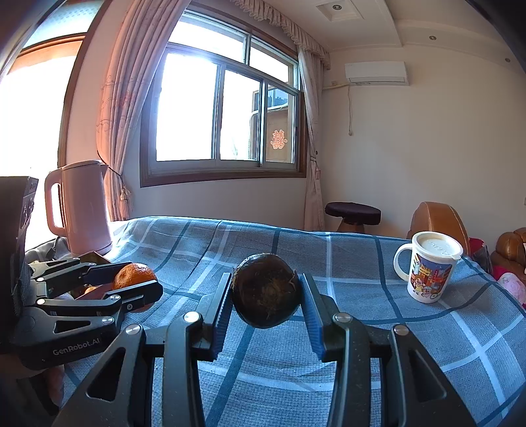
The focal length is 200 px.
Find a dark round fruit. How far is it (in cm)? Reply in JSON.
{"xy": [265, 288], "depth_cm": 10.4}
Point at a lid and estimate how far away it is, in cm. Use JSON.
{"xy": [433, 243], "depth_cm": 25.2}
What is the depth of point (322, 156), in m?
2.453
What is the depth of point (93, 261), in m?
0.286
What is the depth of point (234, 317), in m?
0.238
